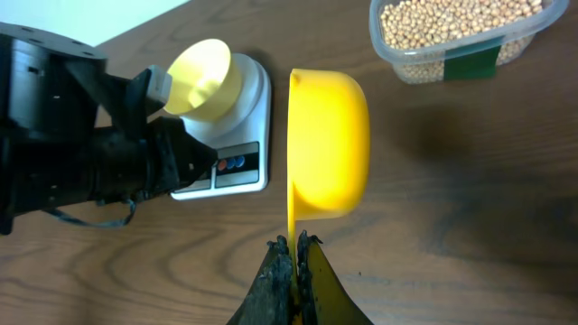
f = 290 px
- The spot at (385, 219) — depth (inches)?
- 11.6 inches
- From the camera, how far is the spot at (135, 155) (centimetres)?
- 25.3 centimetres
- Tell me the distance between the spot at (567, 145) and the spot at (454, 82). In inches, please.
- 4.6 inches
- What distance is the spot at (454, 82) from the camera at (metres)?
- 0.321 metres
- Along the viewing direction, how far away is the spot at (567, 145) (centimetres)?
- 25.5 centimetres
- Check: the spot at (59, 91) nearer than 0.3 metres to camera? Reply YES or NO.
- YES
